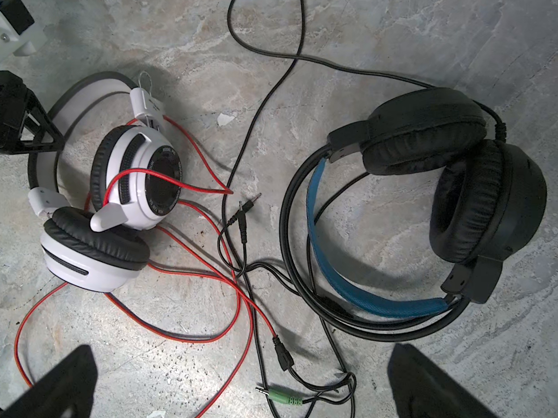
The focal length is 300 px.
Making a two-panel strip of the white headphones at pixel column 94, row 248 and the black headphones at pixel column 422, row 132 arranged as they are in the photo, which panel goes on the right, the white headphones at pixel column 94, row 248 or the black headphones at pixel column 422, row 132? -> the black headphones
In pixel coordinates, is x of the white headphones at pixel column 94, row 248 minus x of the black headphones at pixel column 422, row 132 negative or positive? -> negative
Suppose the photo is turned upside down. Does the black headphones at pixel column 422, row 132 end up nearer the top than the white headphones at pixel column 94, row 248? -> no
